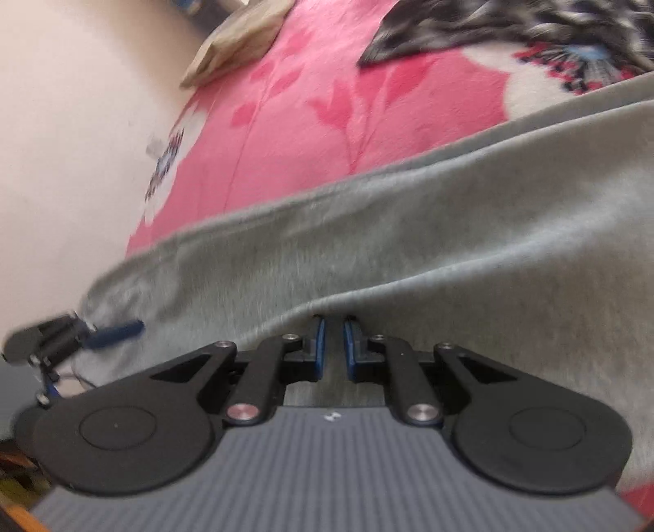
[INFO] estimated depth of the surface at x=110, y=200: 93.1 centimeters
[INFO] estimated depth of the surface at x=303, y=357: 9.4 centimeters
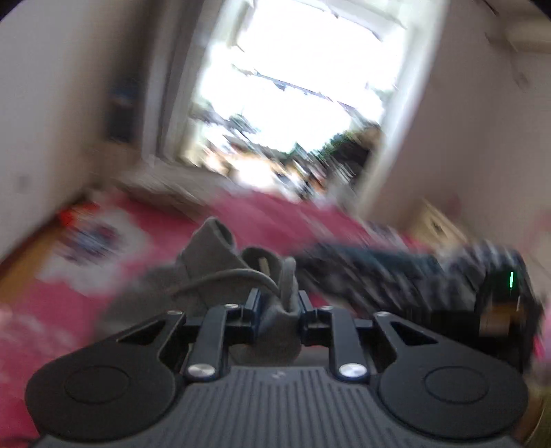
[INFO] estimated depth of the surface at x=414, y=287: 62.8 centimeters
[INFO] estimated depth of the surface at x=162, y=243: 46.3 centimeters
